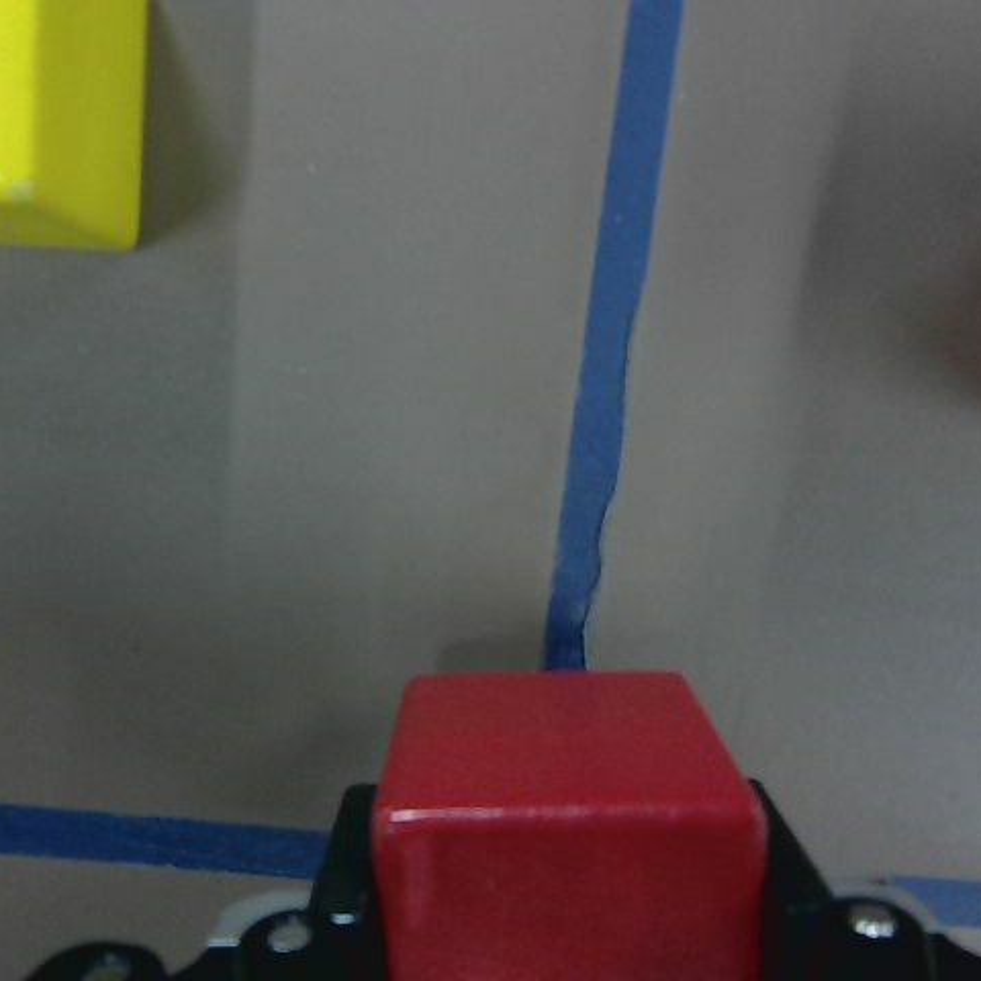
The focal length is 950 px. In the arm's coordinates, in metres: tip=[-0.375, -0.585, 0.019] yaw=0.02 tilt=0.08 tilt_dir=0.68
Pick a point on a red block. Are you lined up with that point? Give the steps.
Red block: at (573, 822)
Going straight down, the gripper lands at: (549, 834)
Error right in the picture ≈ -0.003 m
Error up in the picture ≈ 0.019 m
Picture right, in the arm's axes = (cos(yaw), sin(yaw)) = (cos(0.02), sin(0.02)) = (1.000, 0.020)
Picture up, in the arm's axes = (-sin(yaw), cos(yaw)) = (-0.020, 1.000)
Move = error right × picture right + error up × picture up = -0.003 × (1.000, 0.020) + 0.019 × (-0.020, 1.000) = (-0.003, 0.019) m
Target = tip + move = (-0.375, -0.585) + (-0.003, 0.019) = (-0.378, -0.566) m
Length of the move = √((-0.003)² + 0.019²) = 0.019 m
Lined up (within 0.02 m)? 0.019 < 0.02, so yes
